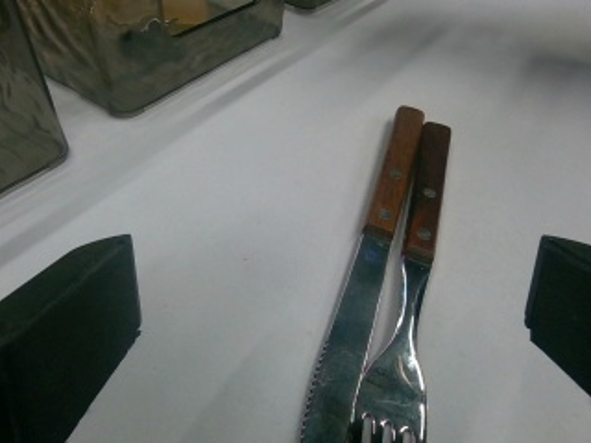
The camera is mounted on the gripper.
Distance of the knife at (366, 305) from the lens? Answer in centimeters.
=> About 15.1 cm.
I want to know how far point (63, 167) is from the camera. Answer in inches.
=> About 7.2 in.
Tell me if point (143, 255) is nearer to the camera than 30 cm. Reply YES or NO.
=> YES.
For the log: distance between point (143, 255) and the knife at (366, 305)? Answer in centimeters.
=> About 8.9 cm.
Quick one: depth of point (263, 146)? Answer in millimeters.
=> About 210 mm.
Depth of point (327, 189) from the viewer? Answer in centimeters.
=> About 19.5 cm.
